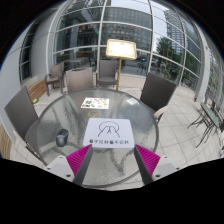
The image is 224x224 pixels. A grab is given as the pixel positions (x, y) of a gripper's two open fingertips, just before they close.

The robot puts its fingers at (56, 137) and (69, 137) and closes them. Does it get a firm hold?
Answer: Yes

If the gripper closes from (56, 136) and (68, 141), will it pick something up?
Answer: Yes

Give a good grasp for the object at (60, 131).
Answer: [[55, 141], [67, 142]]

